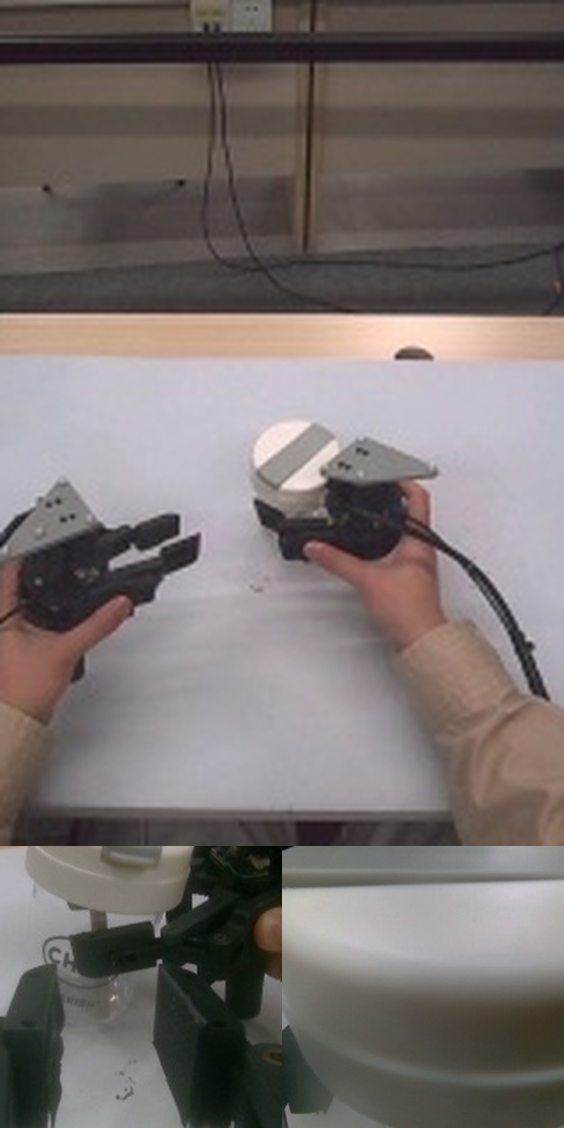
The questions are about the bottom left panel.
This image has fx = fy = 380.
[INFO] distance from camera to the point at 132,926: 18 centimeters
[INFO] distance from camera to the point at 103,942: 17 centimeters
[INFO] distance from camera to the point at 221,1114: 8 centimeters
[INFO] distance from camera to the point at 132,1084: 21 centimeters
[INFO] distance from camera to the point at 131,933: 18 centimeters
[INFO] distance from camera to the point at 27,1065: 8 centimeters
